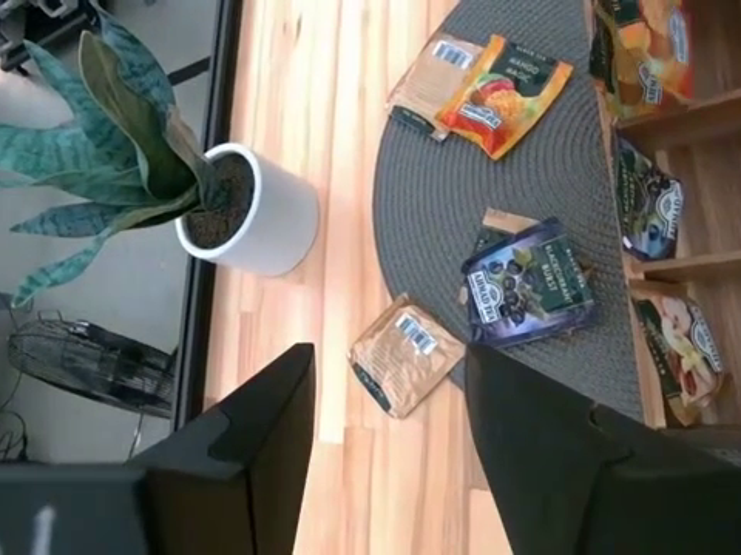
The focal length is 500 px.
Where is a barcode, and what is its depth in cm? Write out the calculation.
Location: (423, 341)
Edge pixels: (399, 319), (431, 350)
Size in pixels = sqrt((431 - 399)^2 + (350 - 319)^2) = 45 px
Actual size: about 3.0 cm
Depth = focal length * actual size / size in pixels = 500 * 3.0 / 45 = 33.3 cm
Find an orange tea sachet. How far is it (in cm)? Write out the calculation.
Location: (502, 100)
Edge pixels: (472, 141), (534, 52)
Size in pixels = sqrt((534 - 472)^2 + (141 - 52)^2) = 108 px
Actual size: about 7.1 cm
Depth = focal length * actual size / size in pixels = 500 * 7.1 / 108 = 32.9 cm
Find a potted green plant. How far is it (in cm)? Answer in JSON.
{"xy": [124, 159], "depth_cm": 31.6}
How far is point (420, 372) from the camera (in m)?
0.339
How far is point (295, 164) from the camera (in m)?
0.451
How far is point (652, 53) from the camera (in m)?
0.262
